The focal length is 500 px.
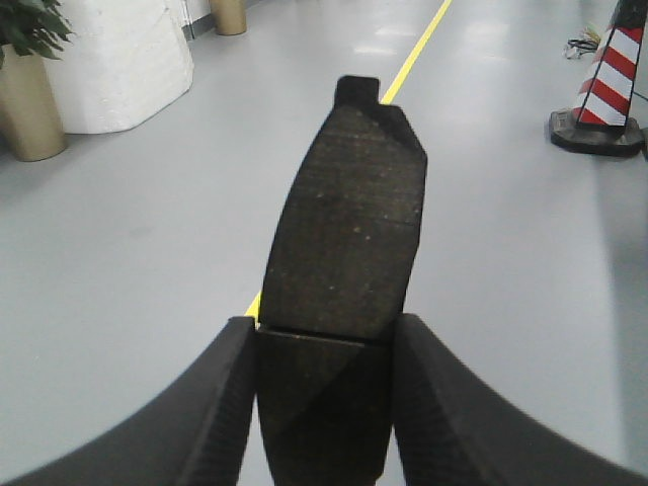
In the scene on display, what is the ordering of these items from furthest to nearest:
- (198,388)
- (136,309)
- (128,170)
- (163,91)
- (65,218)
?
(163,91)
(128,170)
(65,218)
(136,309)
(198,388)

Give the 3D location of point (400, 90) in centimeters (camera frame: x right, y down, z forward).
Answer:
(44.4, -78.3, 288.2)

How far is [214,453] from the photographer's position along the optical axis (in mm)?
82

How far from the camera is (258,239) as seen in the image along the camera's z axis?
6.006 feet

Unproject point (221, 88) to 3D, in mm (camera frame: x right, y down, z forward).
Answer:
(-620, -841, 3052)

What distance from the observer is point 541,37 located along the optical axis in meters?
3.509

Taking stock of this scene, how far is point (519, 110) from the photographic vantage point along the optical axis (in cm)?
259.5

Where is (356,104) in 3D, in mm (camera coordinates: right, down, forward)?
(9, -32, 131)

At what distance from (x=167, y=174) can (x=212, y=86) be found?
1044 millimetres

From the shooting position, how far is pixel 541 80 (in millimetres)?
2901

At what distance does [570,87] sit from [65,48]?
261.5 cm

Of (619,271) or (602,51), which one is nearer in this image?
(619,271)

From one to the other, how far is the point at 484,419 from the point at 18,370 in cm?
163.2

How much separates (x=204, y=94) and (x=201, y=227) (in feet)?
4.431

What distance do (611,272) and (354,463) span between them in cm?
174.1

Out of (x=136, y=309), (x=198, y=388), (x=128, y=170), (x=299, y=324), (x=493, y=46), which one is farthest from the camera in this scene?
(x=493, y=46)

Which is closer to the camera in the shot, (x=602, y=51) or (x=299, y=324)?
(x=299, y=324)

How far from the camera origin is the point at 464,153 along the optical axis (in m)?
2.267

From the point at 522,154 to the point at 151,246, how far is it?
5.308 feet

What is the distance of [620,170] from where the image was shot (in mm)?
2097

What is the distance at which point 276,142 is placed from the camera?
8.007 feet

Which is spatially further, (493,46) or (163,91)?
(493,46)

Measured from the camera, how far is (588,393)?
127.4cm
